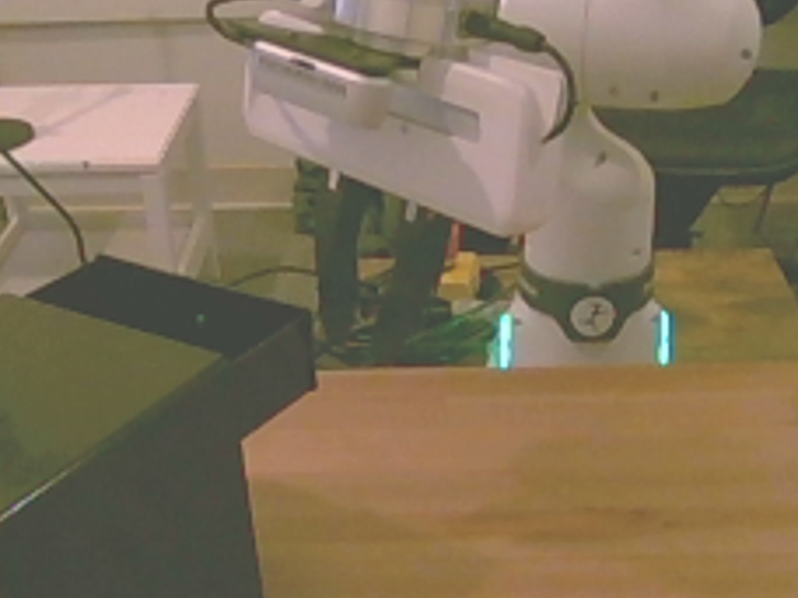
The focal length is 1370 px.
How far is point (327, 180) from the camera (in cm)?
74.0
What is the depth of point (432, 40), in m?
0.652
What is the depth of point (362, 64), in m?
0.676
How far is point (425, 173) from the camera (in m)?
0.680
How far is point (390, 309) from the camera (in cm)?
72.8
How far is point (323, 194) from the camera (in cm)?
74.5
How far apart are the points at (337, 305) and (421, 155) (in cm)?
11.5
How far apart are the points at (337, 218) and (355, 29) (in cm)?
11.3
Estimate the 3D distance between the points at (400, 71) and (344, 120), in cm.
5.3
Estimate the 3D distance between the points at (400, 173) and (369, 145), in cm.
2.6
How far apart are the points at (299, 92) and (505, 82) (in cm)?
14.2
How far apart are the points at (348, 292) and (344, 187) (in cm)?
6.1
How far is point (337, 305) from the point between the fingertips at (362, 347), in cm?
2.7
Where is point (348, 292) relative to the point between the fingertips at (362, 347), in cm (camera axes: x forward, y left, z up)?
-0.1, 0.8, 3.1
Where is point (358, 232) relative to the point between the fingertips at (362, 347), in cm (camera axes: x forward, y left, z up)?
-1.5, 0.2, 6.2
